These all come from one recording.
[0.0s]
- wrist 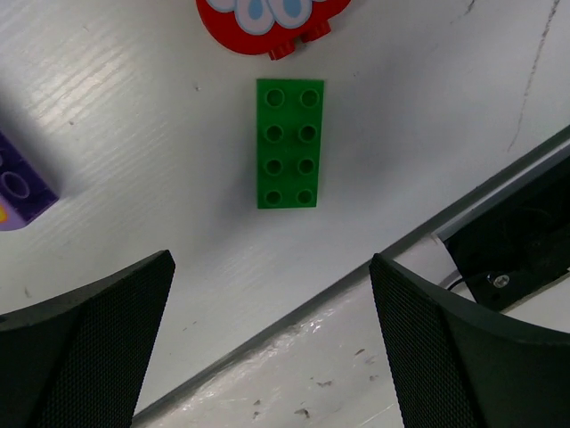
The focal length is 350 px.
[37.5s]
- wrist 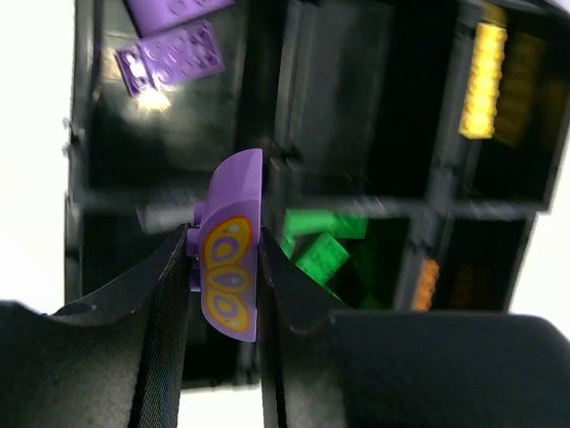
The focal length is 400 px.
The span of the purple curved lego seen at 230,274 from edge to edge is 20 millimetres.
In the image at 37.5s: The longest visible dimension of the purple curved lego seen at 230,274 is 59 millimetres.
